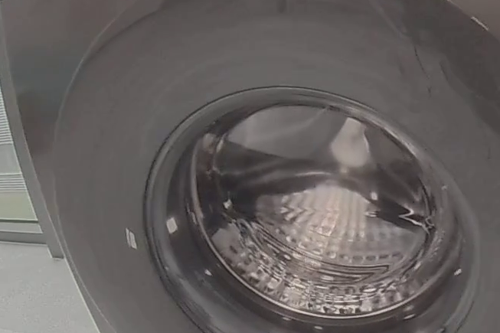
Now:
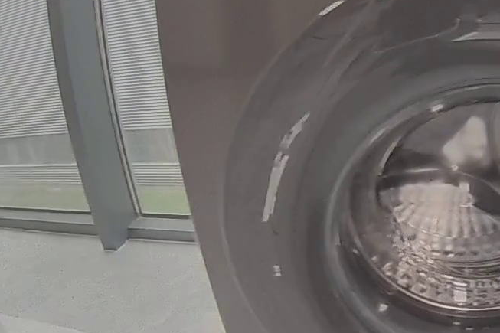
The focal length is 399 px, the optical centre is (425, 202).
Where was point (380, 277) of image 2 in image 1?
[241, 284]
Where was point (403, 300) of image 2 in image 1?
[265, 308]
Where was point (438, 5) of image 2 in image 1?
[214, 14]
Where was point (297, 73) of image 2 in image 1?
[99, 93]
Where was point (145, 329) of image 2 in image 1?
out of view
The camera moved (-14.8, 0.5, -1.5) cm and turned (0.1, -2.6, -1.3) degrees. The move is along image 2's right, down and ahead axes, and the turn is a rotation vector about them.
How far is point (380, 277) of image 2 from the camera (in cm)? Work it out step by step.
In image 1: (241, 284)
Lens distortion: too large to triangulate
Estimated depth ≈ 45.4 cm
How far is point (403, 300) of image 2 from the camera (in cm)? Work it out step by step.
In image 1: (265, 308)
Lens distortion: too large to triangulate
Estimated depth ≈ 47.0 cm
